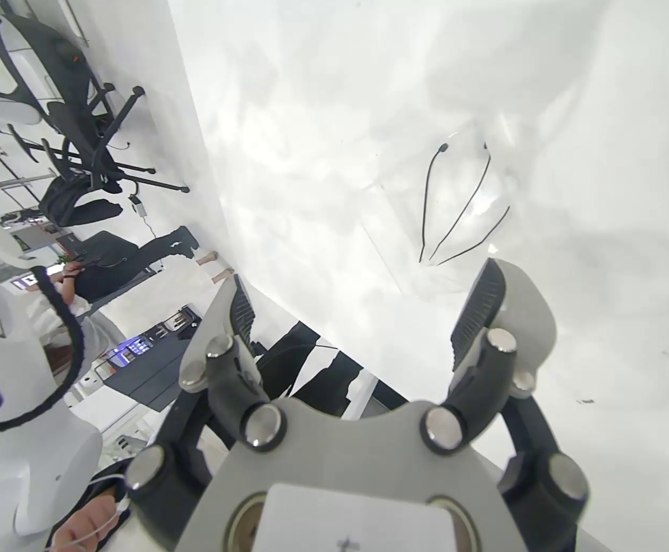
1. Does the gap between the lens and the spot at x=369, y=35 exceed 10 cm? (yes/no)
yes
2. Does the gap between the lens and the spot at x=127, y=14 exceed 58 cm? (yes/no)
yes
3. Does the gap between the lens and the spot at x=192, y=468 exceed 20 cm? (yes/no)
no
